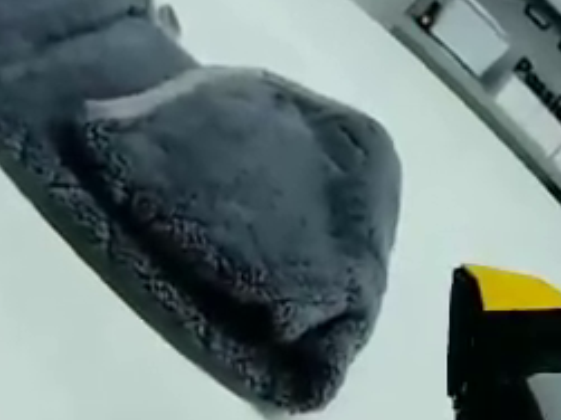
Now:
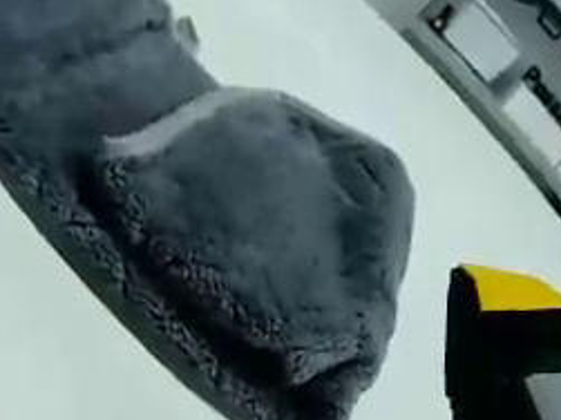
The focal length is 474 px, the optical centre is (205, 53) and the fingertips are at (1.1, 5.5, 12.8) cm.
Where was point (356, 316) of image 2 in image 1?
[346, 271]
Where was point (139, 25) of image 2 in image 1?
[121, 11]
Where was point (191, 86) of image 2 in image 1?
[172, 66]
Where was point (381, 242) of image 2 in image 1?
[365, 204]
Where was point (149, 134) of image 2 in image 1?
[131, 102]
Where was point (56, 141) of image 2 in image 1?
[40, 111]
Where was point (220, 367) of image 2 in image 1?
[208, 325]
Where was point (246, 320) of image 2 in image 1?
[231, 273]
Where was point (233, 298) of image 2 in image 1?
[218, 251]
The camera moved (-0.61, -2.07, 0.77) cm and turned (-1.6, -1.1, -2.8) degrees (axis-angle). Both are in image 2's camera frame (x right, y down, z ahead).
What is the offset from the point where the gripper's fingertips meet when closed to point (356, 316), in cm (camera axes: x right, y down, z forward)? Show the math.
Match in image 1: (346, 271)
Lens distortion: too large to triangulate
Depth by eye ≈ 16.1 cm
Right of the camera ≈ 6.0 cm
Down from the camera ≈ 10.5 cm
From the fingertips = (right, down, depth) - fingertips = (6.0, 10.5, 16.1) - (1.1, 5.5, 12.8) = (4.9, 5.0, 3.3) cm
Between the fingers? no
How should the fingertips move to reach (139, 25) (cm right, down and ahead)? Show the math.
Match in image 1: (121, 11)
Lens distortion: small
Corrected for the turn = (121, 11) rotated by (1.6, 1.1, 2.8) degrees = (133, -6)
Parallax in y = -6 - 25 = -31 px
Pixels from centre = -6 - 53 = -59 px
Depth = (focal length · move down - pixels from centre · move ahead) / parallax = (474 · (-2.07) - (-59) · 0.77) / (-31) = (-981.18 - (-45.43)) / (-31) = -935.75 / (-31) = 30.2 cm
Right of the camera = (x - centre x) · depth / focal length = (139 - 205) · 30.2 / 474 = -4.2 cm
Down from the camera = (y - centre y) · depth / focal length = (25 - 53) · 30.2 / 474 = -1.8 cm
From the fingertips = (right, down, depth) - fingertips = (-4.2, -1.8, 30.2) - (1.1, 5.5, 12.8) = (-5.3, -7.3, 17.4) cm
Between the fingers? no
